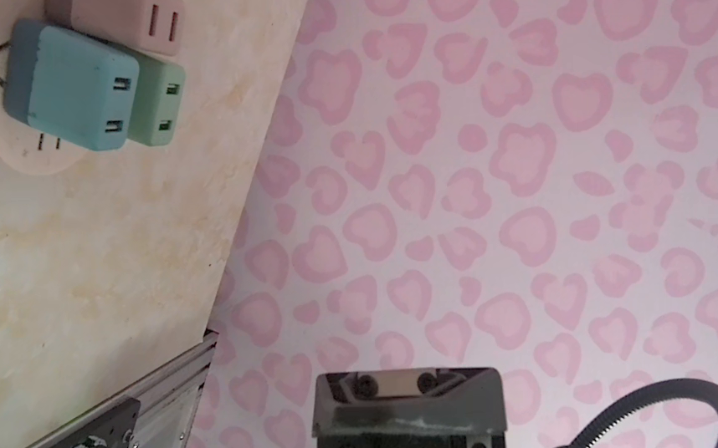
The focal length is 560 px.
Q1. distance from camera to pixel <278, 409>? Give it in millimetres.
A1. 784

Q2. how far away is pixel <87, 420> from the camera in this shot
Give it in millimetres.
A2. 477

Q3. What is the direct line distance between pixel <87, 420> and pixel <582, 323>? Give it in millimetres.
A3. 585

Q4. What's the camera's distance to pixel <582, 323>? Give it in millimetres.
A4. 726

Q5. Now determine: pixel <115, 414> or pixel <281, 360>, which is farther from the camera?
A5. pixel <281, 360>

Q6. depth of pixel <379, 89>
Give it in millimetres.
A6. 744

